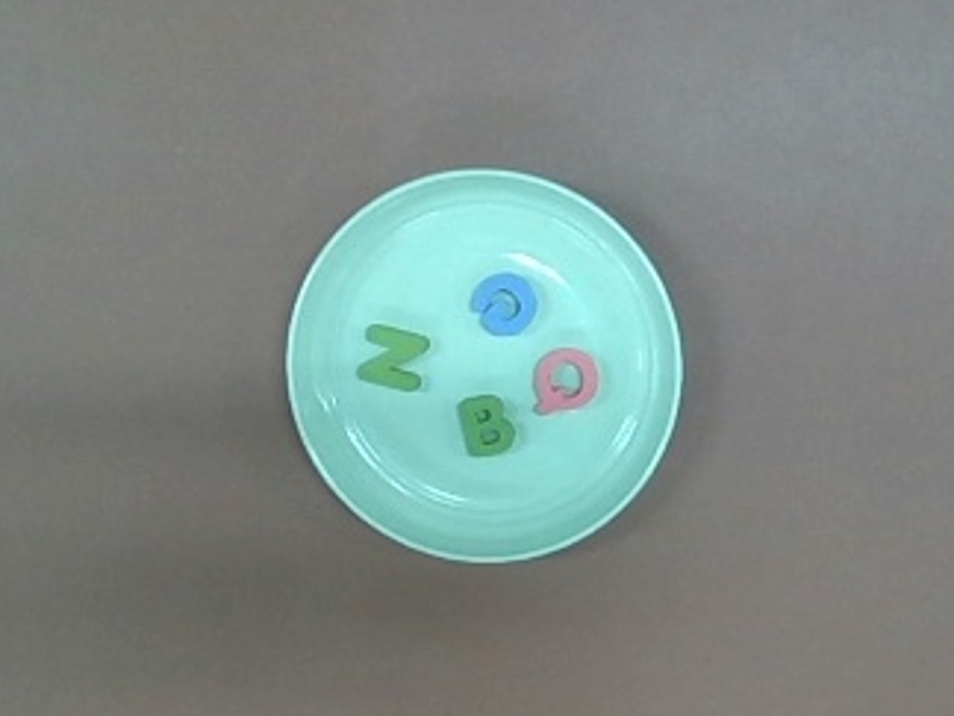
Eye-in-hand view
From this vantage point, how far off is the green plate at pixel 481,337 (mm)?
591 millimetres
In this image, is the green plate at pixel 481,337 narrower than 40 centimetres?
Yes
